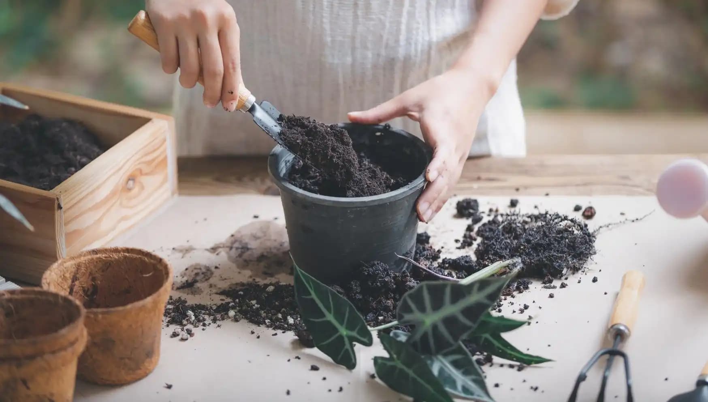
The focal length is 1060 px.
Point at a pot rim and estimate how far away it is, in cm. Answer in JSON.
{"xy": [351, 200], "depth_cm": 98.9}
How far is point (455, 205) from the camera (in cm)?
121.7
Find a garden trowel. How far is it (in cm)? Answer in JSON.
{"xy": [244, 95], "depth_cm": 104.9}
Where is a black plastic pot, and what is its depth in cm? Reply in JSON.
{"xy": [352, 218], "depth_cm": 100.5}
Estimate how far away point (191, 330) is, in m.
1.009
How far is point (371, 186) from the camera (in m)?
1.035
